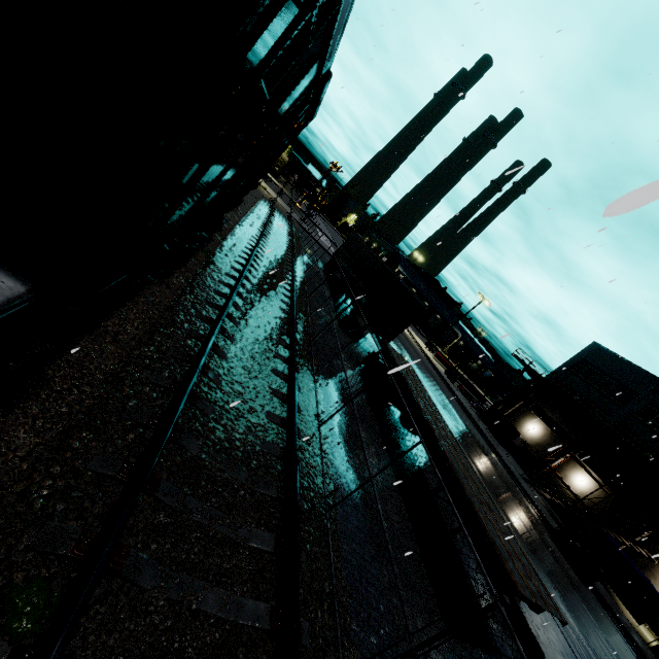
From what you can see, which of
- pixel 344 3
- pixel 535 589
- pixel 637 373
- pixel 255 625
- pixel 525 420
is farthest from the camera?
pixel 525 420

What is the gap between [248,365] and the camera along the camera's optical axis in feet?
22.5

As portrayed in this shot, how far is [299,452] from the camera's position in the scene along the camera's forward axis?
602 cm

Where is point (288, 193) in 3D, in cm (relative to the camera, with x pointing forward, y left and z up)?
(5900, 728, 2443)

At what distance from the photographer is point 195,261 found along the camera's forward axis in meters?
8.66

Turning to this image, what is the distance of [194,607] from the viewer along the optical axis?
3.06 metres

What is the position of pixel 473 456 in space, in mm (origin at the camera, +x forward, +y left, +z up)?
(19016, -8290, -7339)

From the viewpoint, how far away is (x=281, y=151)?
11352 millimetres

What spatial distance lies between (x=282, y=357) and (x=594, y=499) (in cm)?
3547

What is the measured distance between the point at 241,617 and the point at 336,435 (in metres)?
4.69

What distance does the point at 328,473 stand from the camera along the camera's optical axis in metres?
6.45

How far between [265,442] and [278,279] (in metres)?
8.74

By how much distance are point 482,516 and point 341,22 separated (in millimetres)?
9179

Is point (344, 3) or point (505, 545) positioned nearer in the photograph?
point (344, 3)

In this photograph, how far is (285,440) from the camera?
595 centimetres

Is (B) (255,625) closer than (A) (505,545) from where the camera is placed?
Yes

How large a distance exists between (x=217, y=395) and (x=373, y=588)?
12.9ft

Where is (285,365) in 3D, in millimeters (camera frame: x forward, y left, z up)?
(8188, 1087, -883)

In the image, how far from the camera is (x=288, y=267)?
16234mm

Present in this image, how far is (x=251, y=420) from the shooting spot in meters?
5.63

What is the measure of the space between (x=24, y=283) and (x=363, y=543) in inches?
239

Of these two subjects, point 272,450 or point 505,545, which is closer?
point 272,450

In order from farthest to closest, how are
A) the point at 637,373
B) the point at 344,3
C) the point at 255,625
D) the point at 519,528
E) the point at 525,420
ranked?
the point at 525,420
the point at 637,373
the point at 519,528
the point at 255,625
the point at 344,3
